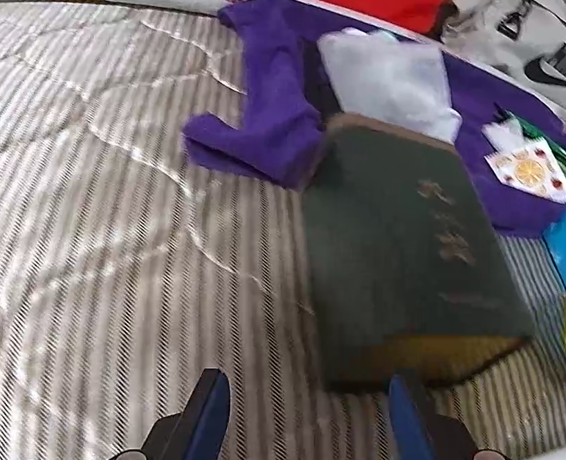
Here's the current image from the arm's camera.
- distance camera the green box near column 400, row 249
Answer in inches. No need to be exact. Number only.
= 6
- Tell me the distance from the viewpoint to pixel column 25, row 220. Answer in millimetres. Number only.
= 183
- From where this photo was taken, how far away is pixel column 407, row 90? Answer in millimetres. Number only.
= 284
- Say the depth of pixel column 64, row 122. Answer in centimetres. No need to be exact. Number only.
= 23
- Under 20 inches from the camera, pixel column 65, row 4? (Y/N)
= Y
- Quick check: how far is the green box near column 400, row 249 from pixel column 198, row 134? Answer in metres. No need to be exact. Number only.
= 0.12
